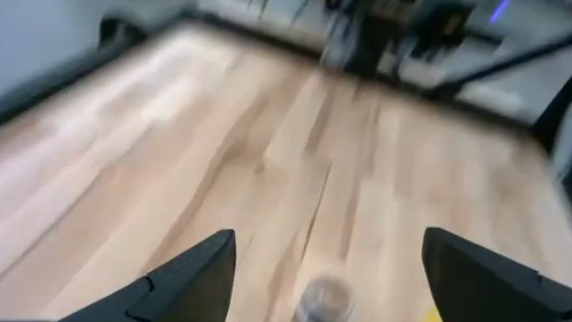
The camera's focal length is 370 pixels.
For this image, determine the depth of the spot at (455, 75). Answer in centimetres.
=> 69.6 centimetres
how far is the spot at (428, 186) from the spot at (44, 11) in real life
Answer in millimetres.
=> 3093 millimetres
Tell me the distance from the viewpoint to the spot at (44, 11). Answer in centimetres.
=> 268.7 centimetres
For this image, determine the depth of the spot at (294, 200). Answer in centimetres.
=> 43.1 centimetres
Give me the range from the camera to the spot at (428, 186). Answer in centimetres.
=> 50.8 centimetres
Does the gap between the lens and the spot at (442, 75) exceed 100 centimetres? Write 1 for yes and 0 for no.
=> 0
